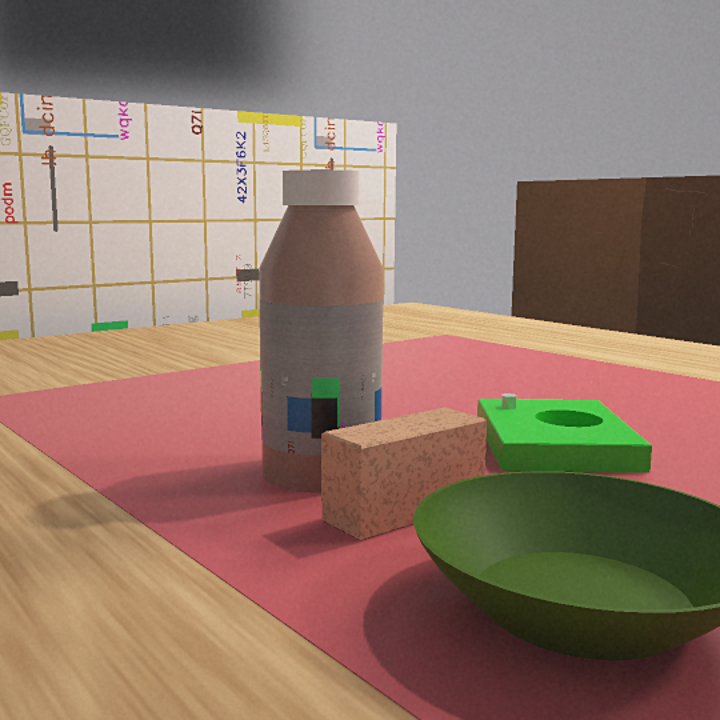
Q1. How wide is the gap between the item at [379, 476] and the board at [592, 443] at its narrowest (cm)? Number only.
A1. 3.5

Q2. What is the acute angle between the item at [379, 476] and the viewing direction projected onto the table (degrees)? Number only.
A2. 51

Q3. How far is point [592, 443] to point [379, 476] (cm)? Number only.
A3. 11.5

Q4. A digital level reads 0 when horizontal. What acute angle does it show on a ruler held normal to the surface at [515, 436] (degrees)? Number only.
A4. 89

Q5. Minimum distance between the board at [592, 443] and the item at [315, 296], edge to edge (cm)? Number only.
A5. 5.1

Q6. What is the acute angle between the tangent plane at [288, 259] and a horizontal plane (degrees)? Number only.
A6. 64

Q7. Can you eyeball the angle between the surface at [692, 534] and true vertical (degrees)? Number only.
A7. 39

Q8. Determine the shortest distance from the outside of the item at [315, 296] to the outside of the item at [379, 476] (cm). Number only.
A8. 1.9

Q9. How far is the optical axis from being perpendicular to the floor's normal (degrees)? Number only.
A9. 11

